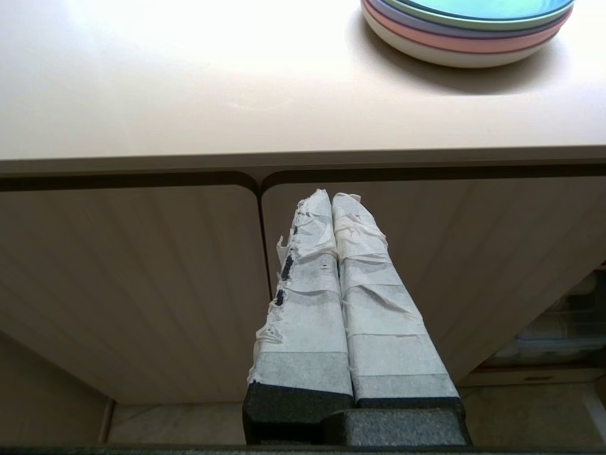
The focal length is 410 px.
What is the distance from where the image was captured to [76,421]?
0.902 meters

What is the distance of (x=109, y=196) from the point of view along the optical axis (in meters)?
0.359

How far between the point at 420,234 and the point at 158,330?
1.381 ft

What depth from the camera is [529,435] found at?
104.2 cm

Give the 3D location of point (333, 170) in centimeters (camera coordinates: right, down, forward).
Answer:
(2.6, -4.8, 35.4)

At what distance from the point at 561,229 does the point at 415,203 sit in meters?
0.177

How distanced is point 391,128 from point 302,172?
3.25 inches

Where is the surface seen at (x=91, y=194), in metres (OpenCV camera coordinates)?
(-0.186, -0.029, 0.357)

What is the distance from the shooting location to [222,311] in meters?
0.570

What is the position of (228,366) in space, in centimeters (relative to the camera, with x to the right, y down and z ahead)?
(-14.1, 26.3, 77.3)

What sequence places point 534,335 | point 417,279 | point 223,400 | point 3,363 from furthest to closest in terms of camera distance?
point 223,400
point 534,335
point 3,363
point 417,279

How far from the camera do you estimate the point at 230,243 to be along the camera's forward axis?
427mm

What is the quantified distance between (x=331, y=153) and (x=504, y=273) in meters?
0.315

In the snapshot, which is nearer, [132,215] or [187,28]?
[132,215]

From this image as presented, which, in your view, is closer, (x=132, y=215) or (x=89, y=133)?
(x=89, y=133)

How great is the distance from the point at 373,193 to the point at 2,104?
1.114ft

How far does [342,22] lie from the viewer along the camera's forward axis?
43.6cm

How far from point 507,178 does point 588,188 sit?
0.086 metres

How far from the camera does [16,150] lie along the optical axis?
12.94 inches

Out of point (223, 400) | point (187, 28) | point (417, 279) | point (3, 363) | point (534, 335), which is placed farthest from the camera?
point (223, 400)

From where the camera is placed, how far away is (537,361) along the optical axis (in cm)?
103.8

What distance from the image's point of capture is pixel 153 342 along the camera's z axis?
0.668 meters

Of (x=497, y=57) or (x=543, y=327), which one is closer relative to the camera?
(x=497, y=57)
